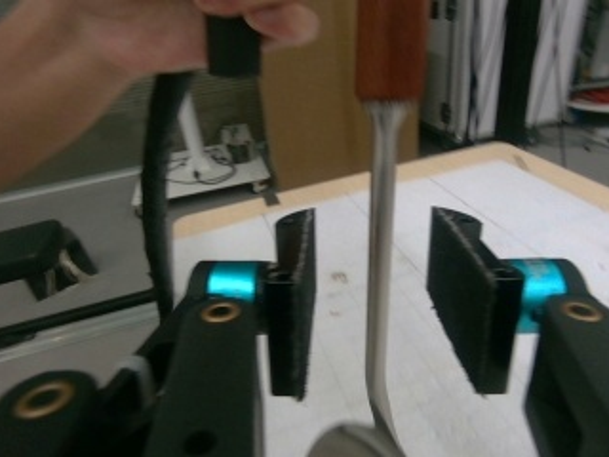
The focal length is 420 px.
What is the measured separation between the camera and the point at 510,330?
0.08 m

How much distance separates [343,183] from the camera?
636mm

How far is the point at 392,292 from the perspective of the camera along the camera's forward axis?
402 mm

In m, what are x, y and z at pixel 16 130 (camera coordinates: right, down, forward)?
(-0.158, -0.054, 0.236)

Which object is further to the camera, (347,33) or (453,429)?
(347,33)

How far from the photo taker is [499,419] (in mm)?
273

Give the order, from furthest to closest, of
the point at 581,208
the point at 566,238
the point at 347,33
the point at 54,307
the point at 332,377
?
the point at 347,33 > the point at 54,307 > the point at 581,208 > the point at 566,238 > the point at 332,377

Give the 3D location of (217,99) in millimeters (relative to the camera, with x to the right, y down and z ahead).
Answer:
(-505, -757, 2468)

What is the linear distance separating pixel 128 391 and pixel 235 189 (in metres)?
2.10

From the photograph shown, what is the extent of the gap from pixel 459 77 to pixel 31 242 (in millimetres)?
2042

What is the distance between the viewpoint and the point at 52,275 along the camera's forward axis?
1676 mm

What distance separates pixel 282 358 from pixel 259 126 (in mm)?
2586

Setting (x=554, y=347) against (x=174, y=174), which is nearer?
(x=554, y=347)

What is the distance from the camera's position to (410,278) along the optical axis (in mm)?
415

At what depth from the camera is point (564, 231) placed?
449mm

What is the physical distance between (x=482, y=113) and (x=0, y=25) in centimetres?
180.8

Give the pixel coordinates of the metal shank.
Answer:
(377, 258)

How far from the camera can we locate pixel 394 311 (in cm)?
37.9
